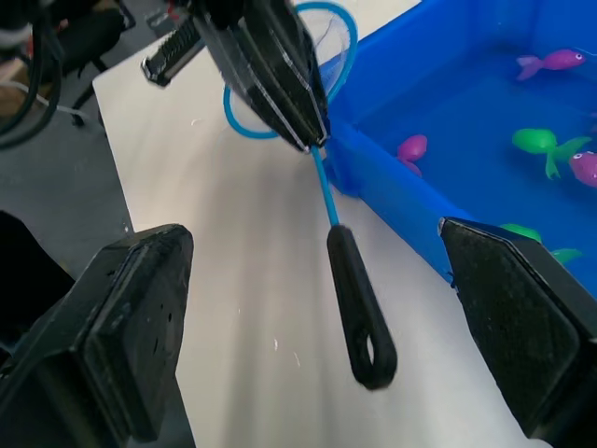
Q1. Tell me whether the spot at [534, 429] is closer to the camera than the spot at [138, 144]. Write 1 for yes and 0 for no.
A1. 1

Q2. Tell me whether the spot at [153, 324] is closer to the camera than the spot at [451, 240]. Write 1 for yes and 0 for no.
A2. 1

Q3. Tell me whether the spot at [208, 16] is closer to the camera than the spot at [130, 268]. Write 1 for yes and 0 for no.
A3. 0

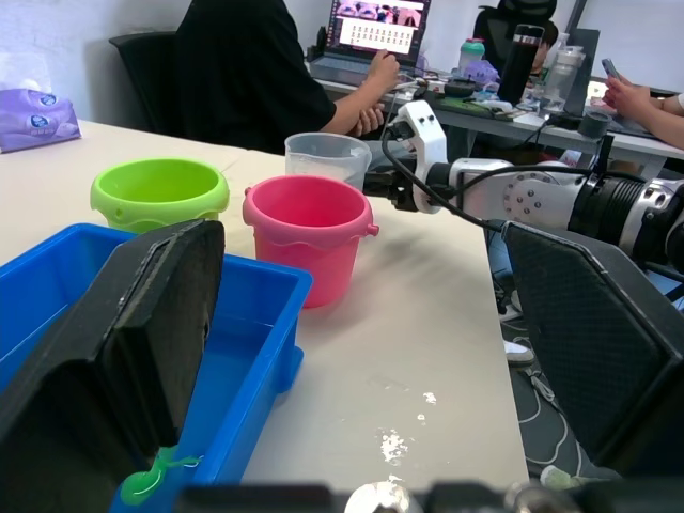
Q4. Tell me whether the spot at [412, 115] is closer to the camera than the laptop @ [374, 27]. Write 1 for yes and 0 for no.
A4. 1

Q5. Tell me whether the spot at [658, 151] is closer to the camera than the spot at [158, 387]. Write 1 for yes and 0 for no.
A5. 0

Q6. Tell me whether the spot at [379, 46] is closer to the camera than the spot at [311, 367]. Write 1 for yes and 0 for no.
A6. 0

